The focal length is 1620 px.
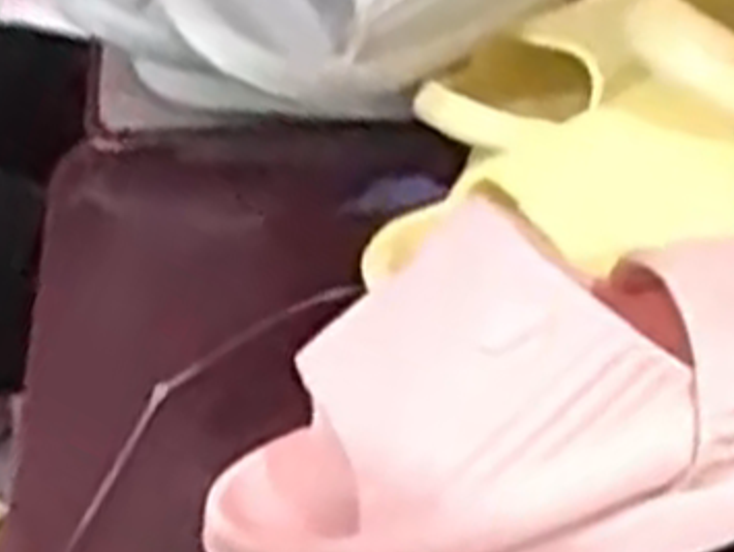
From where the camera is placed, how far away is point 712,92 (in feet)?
1.733

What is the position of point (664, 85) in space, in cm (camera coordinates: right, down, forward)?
(9.8, -6.3, 53.9)

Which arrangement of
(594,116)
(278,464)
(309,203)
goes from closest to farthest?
(278,464) → (594,116) → (309,203)

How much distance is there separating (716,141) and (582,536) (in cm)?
18.0

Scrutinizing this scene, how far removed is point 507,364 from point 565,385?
0.016 meters

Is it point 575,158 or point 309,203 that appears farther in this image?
point 309,203

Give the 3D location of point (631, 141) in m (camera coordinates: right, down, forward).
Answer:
(0.090, -0.046, 0.556)

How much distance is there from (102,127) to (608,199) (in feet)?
0.962

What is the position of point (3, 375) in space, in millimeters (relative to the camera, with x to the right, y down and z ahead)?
(-252, 69, 1130)

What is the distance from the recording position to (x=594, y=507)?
1.356 feet

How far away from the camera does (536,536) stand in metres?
0.412

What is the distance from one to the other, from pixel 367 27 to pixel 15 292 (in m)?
0.563

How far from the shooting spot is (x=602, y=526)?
0.414 meters

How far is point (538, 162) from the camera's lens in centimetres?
57.9

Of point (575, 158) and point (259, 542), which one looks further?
point (575, 158)

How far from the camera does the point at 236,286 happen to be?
750 millimetres

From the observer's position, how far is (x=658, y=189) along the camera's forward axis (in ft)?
1.820

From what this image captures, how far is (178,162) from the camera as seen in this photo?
2.456 feet

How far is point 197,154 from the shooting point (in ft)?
2.429

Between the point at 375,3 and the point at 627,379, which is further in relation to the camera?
the point at 375,3

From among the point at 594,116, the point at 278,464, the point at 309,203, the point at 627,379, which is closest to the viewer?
the point at 627,379

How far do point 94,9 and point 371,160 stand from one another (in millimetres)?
148

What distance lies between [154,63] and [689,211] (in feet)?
0.916
